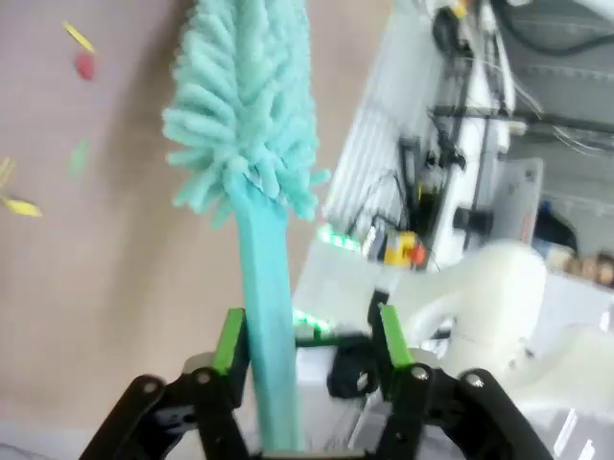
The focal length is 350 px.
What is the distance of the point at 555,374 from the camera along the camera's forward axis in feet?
1.09

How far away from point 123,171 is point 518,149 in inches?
123.96

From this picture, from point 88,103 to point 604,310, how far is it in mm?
1678

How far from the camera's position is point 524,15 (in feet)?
8.63

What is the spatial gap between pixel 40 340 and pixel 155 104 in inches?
8.28

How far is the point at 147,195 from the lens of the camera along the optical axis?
259mm

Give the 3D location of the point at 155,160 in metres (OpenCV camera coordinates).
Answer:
(-0.123, -0.061, 0.258)

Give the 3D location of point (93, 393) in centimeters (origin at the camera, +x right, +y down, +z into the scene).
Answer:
(-19.2, 14.1, 24.7)

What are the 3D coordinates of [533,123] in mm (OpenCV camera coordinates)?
(429, -214, 542)

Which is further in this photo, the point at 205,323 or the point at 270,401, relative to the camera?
the point at 205,323

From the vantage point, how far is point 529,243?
0.93 m

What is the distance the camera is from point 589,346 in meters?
0.32

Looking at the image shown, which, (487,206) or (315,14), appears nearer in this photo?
(315,14)

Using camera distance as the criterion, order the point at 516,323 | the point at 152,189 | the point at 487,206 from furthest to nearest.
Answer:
the point at 487,206
the point at 516,323
the point at 152,189

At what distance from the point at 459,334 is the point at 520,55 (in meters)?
3.46

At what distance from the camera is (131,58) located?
0.22 m

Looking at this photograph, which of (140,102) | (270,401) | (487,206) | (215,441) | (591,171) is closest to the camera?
(215,441)

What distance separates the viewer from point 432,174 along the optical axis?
3.004ft

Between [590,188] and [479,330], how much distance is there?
9.183 ft

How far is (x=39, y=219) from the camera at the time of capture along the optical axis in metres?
0.20

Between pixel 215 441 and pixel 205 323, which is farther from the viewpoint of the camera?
pixel 205 323

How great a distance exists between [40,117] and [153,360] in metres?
0.23

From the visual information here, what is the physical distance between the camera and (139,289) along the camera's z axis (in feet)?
0.89
